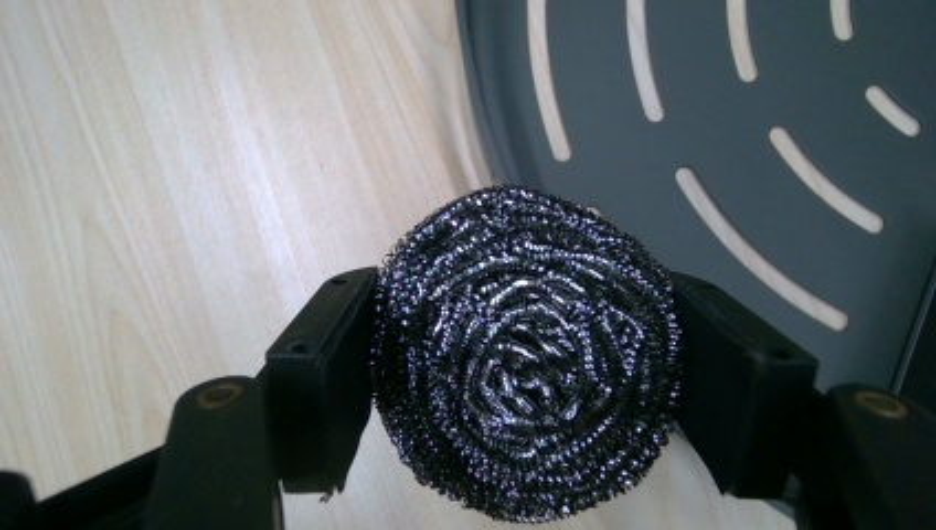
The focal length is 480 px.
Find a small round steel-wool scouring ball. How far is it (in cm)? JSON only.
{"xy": [524, 358], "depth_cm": 6.6}
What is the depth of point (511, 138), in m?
0.192
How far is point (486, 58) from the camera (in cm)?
19.3
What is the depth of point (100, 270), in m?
0.199
